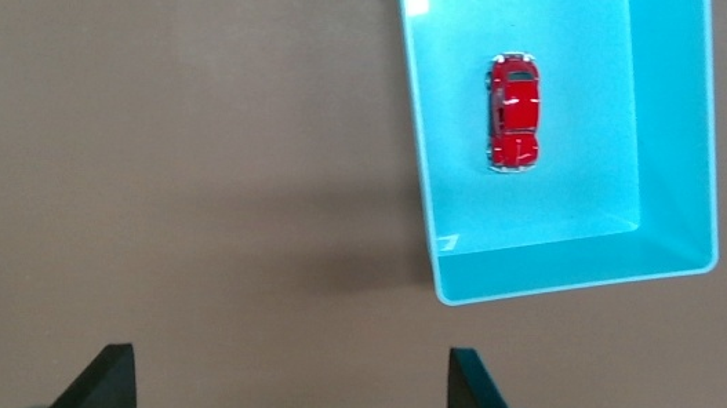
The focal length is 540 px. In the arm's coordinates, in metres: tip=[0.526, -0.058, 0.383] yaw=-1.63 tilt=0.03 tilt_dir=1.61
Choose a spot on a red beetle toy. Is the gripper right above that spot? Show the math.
Red beetle toy: at (512, 115)
Where the gripper would land: (328, 181)
Offset right in the picture ~ 0.171 m
Offset up in the picture ~ 0.067 m
Picture right, in the arm's axes = (cos(yaw), sin(yaw)) = (cos(-1.63), sin(-1.63)) = (-0.059, -0.998)
Picture up, in the arm's axes = (-sin(yaw), cos(yaw)) = (0.998, -0.059)
Move = offset right * picture right + offset up * picture up = 0.171 * (-0.059, -0.998) + 0.067 * (0.998, -0.059) = (0.057, -0.175) m
Goal = tip + move = (0.526, -0.058) + (0.057, -0.175) = (0.583, -0.233) m
Length of the move = sqrt(0.057**2 + (-0.175)**2) = 0.184 m
Lined up (within 0.02 m)? 0.184 >= 0.02, so no
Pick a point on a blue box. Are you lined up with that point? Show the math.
Blue box: at (675, 83)
Where the gripper would land: (328, 181)
Offset right in the picture ~ 0.304 m
Offset up in the picture ~ 0.095 m
Picture right, in the arm's axes = (cos(yaw), sin(yaw)) = (cos(-1.63), sin(-1.63)) = (-0.059, -0.998)
Picture up, in the arm's axes = (-sin(yaw), cos(yaw)) = (0.998, -0.059)
Move = offset right * picture right + offset up * picture up = 0.304 * (-0.059, -0.998) + 0.095 * (0.998, -0.059) = (0.077, -0.309) m
Goal = tip + move = (0.526, -0.058) + (0.077, -0.309) = (0.603, -0.367) m
Length of the move = sqrt(0.077**2 + (-0.309)**2) = 0.318 m
Lined up (within 0.02 m)? 0.318 >= 0.02, so no
